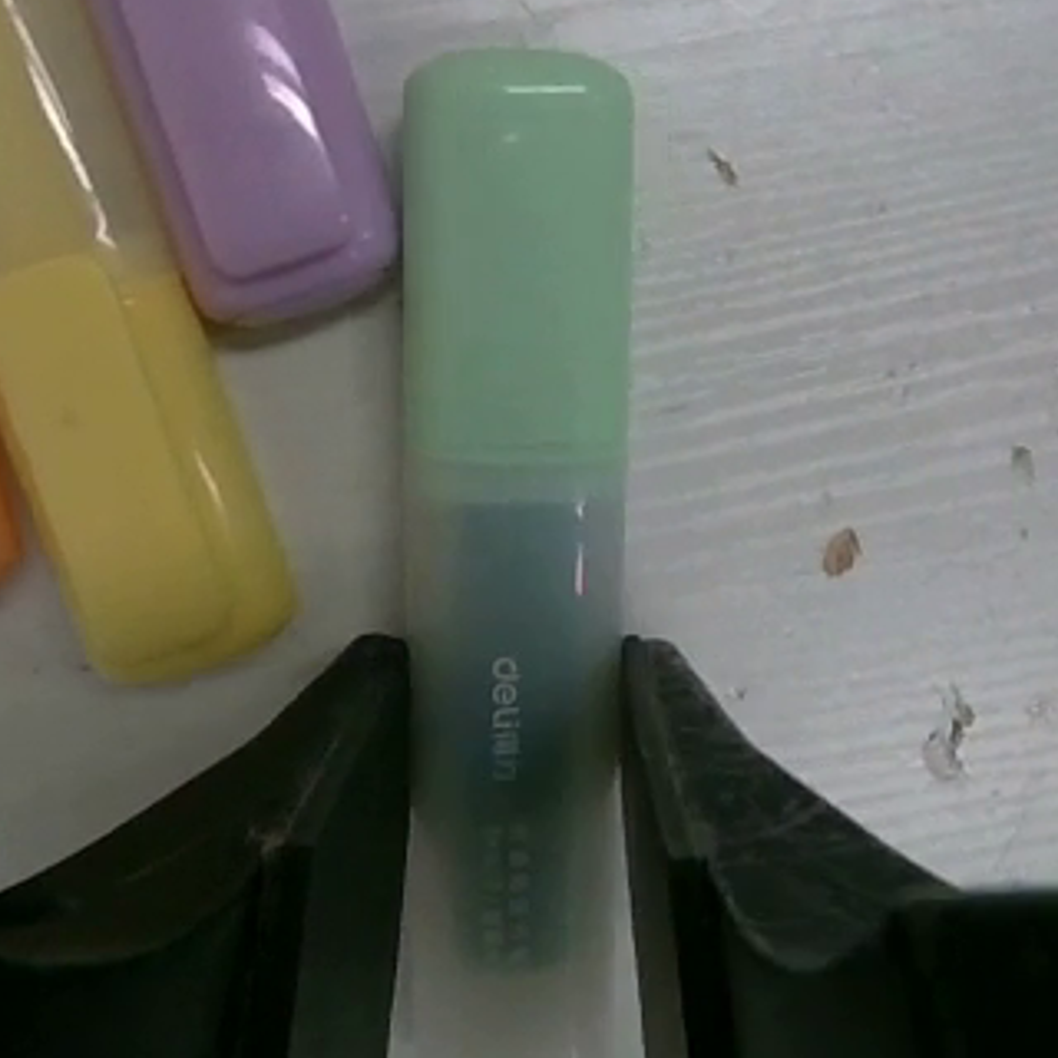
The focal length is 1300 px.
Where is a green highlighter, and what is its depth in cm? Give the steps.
Position in the image: (514, 137)
Edge pixels: (519, 51), (519, 970)
Apparent span = 970 - 51 = 919 px
True span ≈ 9.8 cm
Distance from the camera = focal length * true span / apparent span = 1300 * 9.8 / 919 = 13.9 cm
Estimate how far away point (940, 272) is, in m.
0.150
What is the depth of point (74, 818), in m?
0.151
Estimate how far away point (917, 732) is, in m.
0.158
